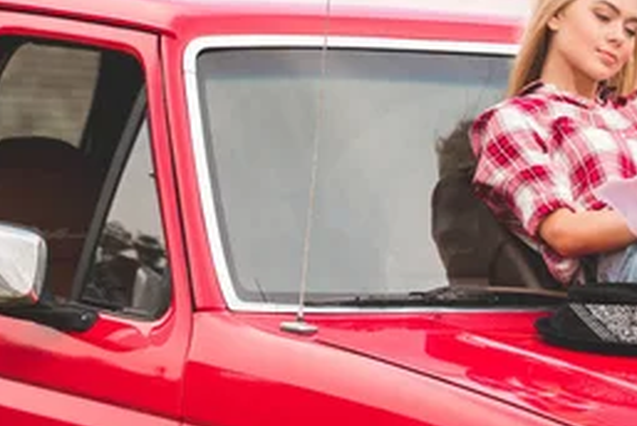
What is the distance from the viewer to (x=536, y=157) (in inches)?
289

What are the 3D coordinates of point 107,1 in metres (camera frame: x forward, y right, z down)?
(7.47, -0.42, -0.42)

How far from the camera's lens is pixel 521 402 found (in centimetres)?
600

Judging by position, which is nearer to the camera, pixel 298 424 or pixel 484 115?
pixel 298 424

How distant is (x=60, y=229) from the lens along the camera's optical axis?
772 cm

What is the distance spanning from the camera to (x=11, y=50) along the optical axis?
7707 mm

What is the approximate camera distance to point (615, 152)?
763cm

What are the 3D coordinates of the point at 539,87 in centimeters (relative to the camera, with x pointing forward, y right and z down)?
(767, 45, -26)

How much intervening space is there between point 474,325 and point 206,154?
0.59 meters

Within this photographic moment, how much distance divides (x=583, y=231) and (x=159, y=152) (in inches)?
33.4

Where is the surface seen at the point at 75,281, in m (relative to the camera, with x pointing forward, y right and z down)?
(7.20, -0.47, 0.13)

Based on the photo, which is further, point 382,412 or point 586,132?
point 586,132

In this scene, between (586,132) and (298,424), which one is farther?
(586,132)

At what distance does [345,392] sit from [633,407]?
0.49m

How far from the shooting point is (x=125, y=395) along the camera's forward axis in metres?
6.69

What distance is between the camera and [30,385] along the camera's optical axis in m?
6.95

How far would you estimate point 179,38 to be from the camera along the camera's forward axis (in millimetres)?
7177

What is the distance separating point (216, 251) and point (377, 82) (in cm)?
76

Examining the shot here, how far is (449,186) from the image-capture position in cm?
734

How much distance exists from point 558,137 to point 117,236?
979 millimetres

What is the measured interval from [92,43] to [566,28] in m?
1.00
